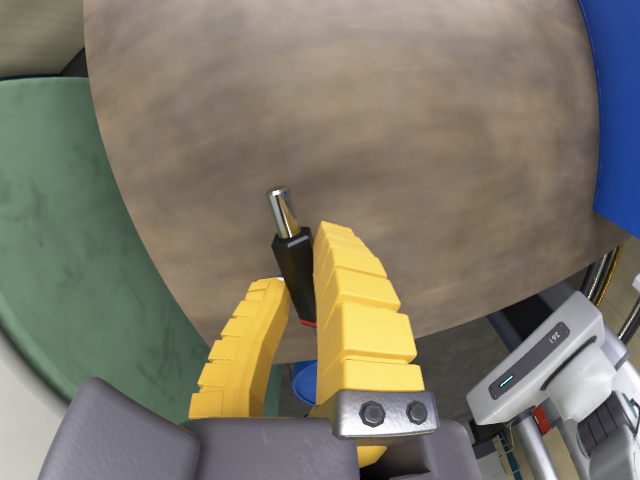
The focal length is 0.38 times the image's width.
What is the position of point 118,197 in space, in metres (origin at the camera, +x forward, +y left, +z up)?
(0.292, 0.317, 0.067)

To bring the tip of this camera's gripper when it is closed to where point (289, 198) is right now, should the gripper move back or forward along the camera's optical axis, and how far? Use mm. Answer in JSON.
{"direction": "back", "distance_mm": 25}

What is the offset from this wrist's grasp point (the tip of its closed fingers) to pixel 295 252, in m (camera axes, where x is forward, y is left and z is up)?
(-0.020, 0.010, 0.018)

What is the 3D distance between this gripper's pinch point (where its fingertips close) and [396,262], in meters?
0.079

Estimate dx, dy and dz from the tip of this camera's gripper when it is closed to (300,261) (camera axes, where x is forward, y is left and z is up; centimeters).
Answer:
(-1.7, 0.8, 1.3)

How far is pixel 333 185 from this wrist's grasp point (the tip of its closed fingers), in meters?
0.064

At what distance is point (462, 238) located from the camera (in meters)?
0.179

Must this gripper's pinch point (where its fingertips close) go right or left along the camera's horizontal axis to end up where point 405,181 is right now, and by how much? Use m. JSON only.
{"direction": "right", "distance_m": 0.060}

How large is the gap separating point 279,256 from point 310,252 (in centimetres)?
1.6

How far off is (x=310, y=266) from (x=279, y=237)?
0.86 inches

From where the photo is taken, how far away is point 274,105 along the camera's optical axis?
134 mm

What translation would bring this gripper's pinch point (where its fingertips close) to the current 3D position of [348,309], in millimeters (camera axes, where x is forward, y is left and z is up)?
(-89, -8, 9)

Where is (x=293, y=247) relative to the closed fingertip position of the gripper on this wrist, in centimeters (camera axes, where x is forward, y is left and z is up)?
(-2.1, 1.1, 2.0)

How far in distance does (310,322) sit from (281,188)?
0.263ft

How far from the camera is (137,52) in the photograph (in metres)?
0.105

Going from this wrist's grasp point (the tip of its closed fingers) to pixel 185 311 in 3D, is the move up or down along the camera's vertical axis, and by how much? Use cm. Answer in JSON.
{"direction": "down", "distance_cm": 4.6}

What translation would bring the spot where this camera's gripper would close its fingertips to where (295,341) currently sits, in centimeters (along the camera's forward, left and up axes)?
(8.8, 2.2, -7.6)

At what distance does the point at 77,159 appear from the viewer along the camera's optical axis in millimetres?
208

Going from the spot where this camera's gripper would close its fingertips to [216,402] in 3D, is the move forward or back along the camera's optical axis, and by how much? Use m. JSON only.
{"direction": "back", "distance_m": 0.069}

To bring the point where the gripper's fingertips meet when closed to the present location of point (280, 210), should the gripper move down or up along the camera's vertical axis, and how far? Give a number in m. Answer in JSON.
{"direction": "up", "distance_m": 0.038}
